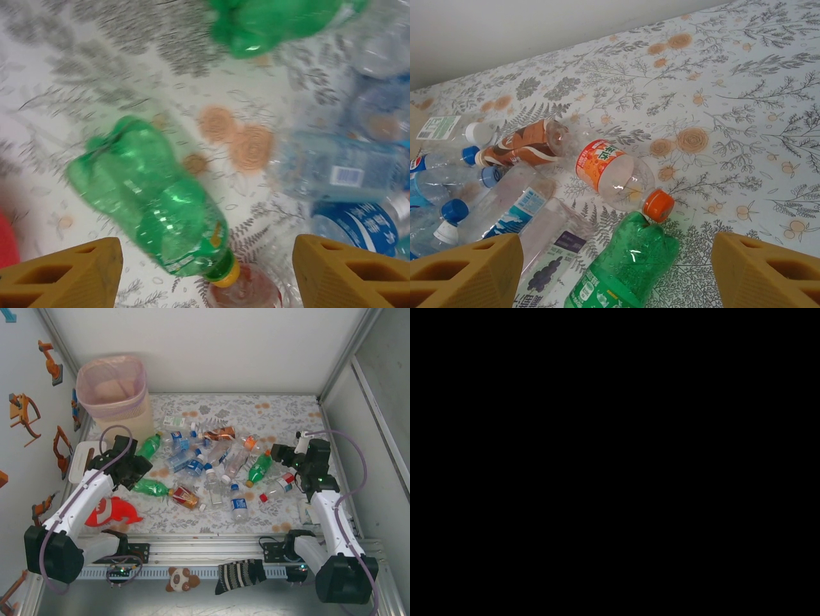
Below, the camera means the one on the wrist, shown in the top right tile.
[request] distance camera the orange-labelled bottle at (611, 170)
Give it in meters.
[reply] Around 0.27m.
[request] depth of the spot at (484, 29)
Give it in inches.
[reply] Around 22in.
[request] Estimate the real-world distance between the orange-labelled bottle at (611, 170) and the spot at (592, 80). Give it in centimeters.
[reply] Around 24cm.
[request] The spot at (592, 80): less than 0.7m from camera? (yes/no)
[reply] Yes.
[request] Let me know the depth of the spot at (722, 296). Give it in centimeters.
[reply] Around 9cm.
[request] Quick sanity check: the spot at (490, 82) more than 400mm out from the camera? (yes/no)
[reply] Yes.
